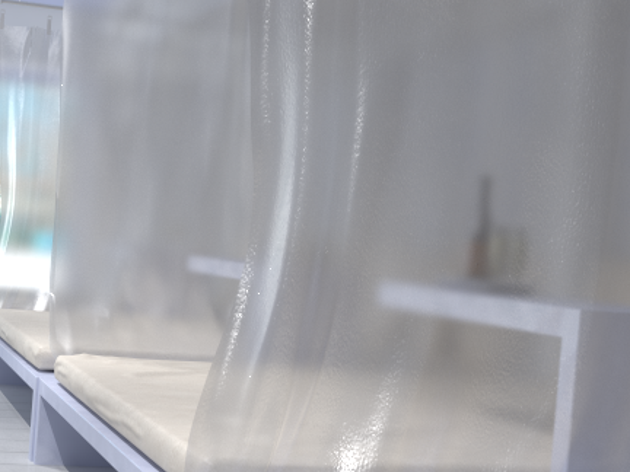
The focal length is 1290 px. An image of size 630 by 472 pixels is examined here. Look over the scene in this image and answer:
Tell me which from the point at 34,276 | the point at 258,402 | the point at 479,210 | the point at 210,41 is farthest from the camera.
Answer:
the point at 34,276

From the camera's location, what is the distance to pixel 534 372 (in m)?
2.64

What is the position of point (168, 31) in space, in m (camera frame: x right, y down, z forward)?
(-0.53, -0.73, 4.63)

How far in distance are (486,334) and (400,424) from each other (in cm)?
27

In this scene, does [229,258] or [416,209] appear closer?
[416,209]

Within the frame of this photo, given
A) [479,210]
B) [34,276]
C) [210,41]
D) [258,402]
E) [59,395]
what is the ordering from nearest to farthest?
[258,402], [479,210], [59,395], [210,41], [34,276]

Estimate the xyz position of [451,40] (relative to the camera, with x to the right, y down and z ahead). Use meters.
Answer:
(0.26, -0.38, 2.54)

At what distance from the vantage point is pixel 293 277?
7.95 feet

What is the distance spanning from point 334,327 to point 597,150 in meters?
0.64

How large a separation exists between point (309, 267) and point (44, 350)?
241cm

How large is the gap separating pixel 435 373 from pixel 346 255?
29 centimetres

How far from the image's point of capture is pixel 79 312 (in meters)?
4.51

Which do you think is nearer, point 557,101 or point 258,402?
point 258,402

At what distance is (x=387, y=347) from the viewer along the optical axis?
2.53 meters

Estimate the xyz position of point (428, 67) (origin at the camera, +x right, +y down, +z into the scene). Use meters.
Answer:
(0.22, -0.32, 2.54)

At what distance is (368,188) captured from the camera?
2521 millimetres

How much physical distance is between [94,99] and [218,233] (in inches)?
26.1

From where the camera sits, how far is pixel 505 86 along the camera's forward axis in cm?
260

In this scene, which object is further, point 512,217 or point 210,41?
point 210,41

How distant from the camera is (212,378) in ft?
8.08

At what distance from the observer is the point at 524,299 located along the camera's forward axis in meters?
2.65

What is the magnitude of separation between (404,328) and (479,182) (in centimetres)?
32

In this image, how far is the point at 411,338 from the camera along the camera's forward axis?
2524 mm
